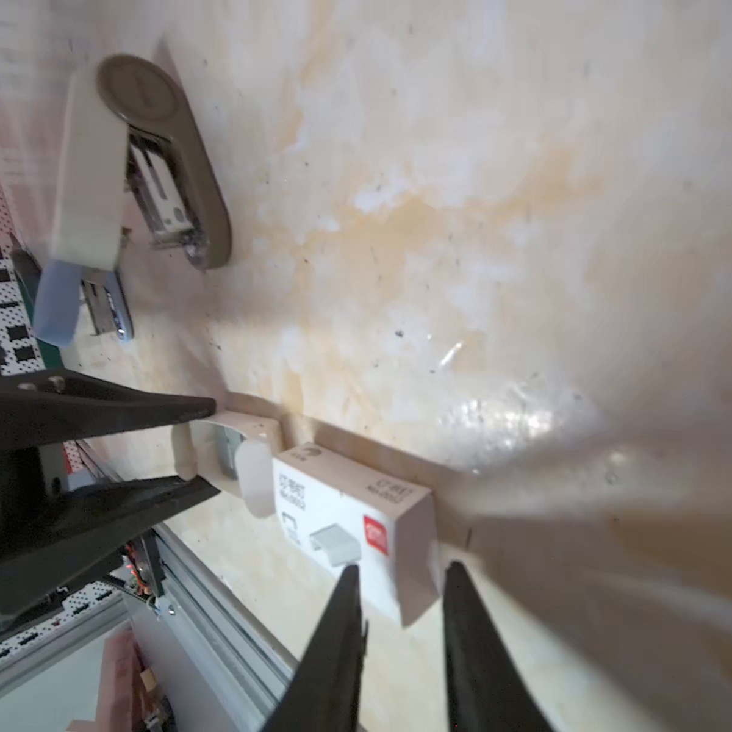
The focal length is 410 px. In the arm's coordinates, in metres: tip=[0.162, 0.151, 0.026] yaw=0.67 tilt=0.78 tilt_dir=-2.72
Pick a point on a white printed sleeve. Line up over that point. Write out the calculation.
White printed sleeve: pixel (348, 519)
Going straight down, the gripper lands at: (443, 546)
Gap right in the image ≈ -0.021 m
Gap up in the image ≈ 0.006 m
Image right, in the arm's axes = (cos(yaw), sin(yaw)) = (cos(0.67), sin(0.67)) = (0.784, 0.621)
Image up, in the arm's axes = (-sin(yaw), cos(yaw)) = (-0.621, 0.784)
Move = gap right × image right + gap up × image up = -0.021 × (0.784, 0.621) + 0.006 × (-0.621, 0.784) = (-0.020, -0.008) m
Target = tip + move = (0.162, 0.151) + (-0.020, -0.008) = (0.142, 0.143) m
Length of the move = √((-0.020)² + (-0.008)²) = 0.022 m
Already lined up (within 0.02 m)? 0.022 ≥ 0.02, so no
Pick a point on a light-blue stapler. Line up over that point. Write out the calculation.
Light-blue stapler: pixel (60, 304)
Going straight down, the gripper lands at: (443, 546)
Gap right in the image ≈ -0.256 m
Gap up in the image ≈ 0.034 m
Image right, in the arm's axes = (cos(yaw), sin(yaw)) = (cos(0.67), sin(0.67)) = (0.784, 0.621)
Image up, in the arm's axes = (-sin(yaw), cos(yaw)) = (-0.621, 0.784)
Move = gap right × image right + gap up × image up = -0.256 × (0.784, 0.621) + 0.034 × (-0.621, 0.784) = (-0.222, -0.132) m
Target = tip + move = (0.162, 0.151) + (-0.222, -0.132) = (-0.060, 0.019) m
Length of the move = √((-0.222)² + (-0.132)²) = 0.258 m
Already lined up (within 0.02 m)? 0.258 ≥ 0.02, so no
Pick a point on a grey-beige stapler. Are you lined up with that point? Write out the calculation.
Grey-beige stapler: pixel (133, 165)
Going straight down, the gripper lands at: (443, 546)
Gap right in the image ≈ -0.118 m
Gap up in the image ≈ 0.094 m
Image right, in the arm's axes = (cos(yaw), sin(yaw)) = (cos(0.67), sin(0.67)) = (0.784, 0.621)
Image up, in the arm's axes = (-sin(yaw), cos(yaw)) = (-0.621, 0.784)
Move = gap right × image right + gap up × image up = -0.118 × (0.784, 0.621) + 0.094 × (-0.621, 0.784) = (-0.151, 0.000) m
Target = tip + move = (0.162, 0.151) + (-0.151, 0.000) = (0.011, 0.151) m
Length of the move = √((-0.151)² + 0.000²) = 0.151 m
Lined up (within 0.02 m)? 0.151 ≥ 0.02, so no
